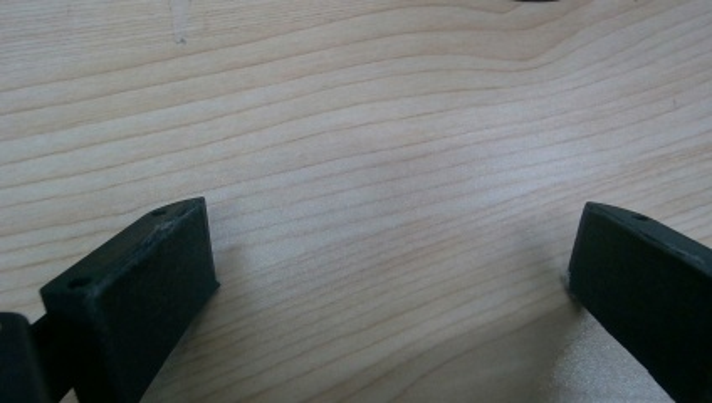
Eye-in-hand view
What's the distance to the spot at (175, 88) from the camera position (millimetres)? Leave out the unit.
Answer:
121
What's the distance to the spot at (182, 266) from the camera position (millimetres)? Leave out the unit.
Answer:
71
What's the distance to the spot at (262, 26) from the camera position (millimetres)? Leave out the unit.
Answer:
134
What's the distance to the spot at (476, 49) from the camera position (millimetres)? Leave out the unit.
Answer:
130
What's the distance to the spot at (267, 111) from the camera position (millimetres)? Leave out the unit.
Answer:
117
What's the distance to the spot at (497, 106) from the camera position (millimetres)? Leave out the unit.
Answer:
119
